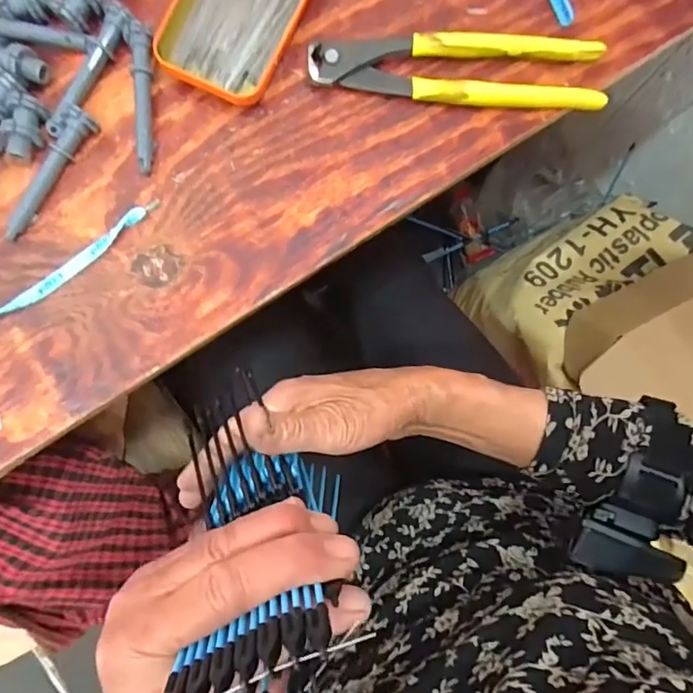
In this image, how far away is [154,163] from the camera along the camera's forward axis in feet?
1.138

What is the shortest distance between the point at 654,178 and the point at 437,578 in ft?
3.057

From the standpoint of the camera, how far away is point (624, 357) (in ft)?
2.011

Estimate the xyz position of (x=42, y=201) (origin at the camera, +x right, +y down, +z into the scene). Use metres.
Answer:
(-0.201, -0.096, 0.340)

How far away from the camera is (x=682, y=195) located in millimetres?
934

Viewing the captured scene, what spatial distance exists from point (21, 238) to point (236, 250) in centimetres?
14.0

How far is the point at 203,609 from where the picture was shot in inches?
7.12

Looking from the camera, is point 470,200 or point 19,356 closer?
point 19,356

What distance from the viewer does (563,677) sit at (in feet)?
0.707

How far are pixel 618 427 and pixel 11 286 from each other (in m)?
0.391

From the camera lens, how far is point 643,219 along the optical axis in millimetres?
766

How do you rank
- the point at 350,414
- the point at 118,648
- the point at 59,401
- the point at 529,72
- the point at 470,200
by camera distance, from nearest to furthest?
the point at 118,648, the point at 350,414, the point at 59,401, the point at 529,72, the point at 470,200

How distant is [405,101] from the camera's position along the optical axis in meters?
0.362

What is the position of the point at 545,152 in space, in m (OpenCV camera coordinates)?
(0.416, -0.405, 1.073)

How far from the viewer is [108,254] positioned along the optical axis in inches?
13.35

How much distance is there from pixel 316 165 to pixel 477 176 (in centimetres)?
83.7

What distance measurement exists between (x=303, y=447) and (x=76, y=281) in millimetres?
193

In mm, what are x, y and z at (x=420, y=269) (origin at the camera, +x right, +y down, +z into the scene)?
(85, -89, 587)

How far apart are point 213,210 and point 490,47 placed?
221 millimetres

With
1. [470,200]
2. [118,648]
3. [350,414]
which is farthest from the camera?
[470,200]

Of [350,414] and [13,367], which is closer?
[350,414]

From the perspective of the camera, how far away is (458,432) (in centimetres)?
33.9
